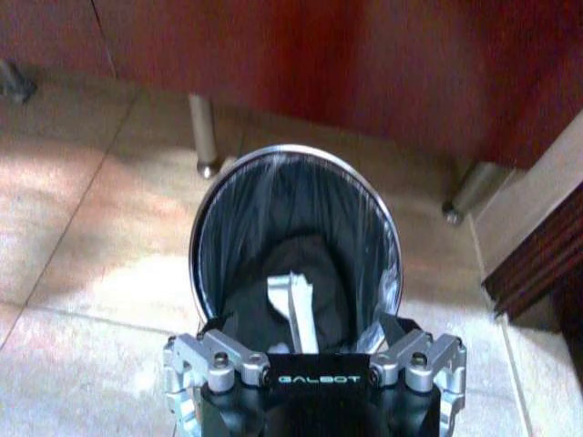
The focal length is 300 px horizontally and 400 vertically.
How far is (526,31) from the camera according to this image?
0.41 meters

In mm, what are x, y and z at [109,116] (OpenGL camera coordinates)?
(-468, 210, -752)

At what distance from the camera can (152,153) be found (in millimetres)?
714

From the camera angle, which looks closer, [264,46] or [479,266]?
[264,46]

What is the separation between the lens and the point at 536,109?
1.564 feet

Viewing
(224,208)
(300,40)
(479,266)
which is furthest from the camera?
(479,266)

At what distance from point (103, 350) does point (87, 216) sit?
0.23 meters

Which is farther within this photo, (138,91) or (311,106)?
(138,91)

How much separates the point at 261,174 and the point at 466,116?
14.32 inches

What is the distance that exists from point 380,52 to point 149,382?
54.2 cm

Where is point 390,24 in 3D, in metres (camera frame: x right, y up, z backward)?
(0.139, 0.216, -0.421)

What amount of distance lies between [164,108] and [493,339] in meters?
0.87

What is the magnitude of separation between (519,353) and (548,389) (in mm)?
58

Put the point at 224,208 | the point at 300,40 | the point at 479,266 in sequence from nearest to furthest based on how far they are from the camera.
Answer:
the point at 224,208, the point at 300,40, the point at 479,266

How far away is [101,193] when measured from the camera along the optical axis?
64.7 cm

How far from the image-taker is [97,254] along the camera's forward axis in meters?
0.58

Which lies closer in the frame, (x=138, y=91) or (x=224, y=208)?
(x=224, y=208)

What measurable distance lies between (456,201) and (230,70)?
1.826 feet

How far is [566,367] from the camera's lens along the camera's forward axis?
1.835 feet

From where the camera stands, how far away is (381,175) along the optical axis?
0.77 m

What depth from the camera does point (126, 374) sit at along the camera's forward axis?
1.616 ft

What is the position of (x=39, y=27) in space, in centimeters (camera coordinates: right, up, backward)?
(-41.0, 24.0, -47.8)

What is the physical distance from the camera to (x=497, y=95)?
1.541 ft
